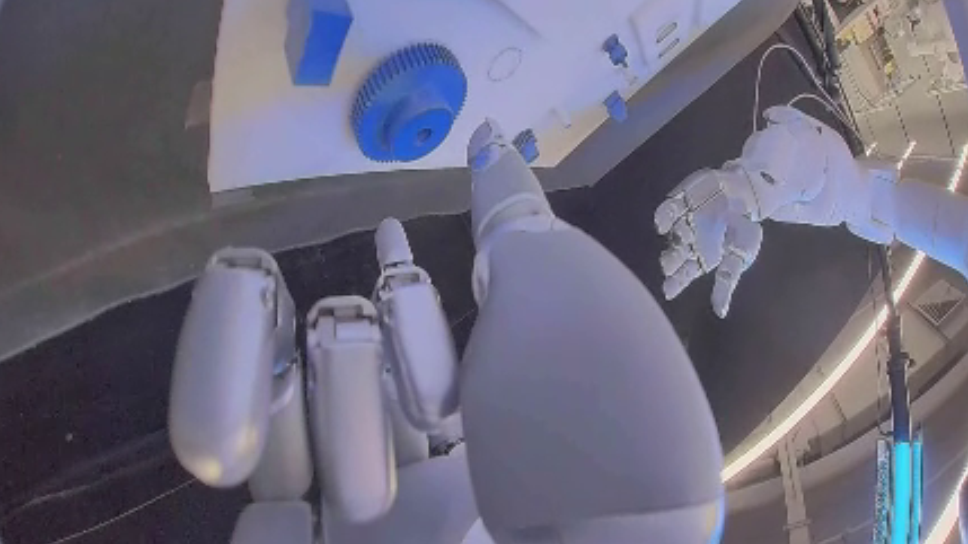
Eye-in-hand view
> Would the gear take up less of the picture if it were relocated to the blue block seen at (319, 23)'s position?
No
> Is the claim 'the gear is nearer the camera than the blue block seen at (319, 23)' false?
Yes
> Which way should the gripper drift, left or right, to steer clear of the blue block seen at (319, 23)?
Right
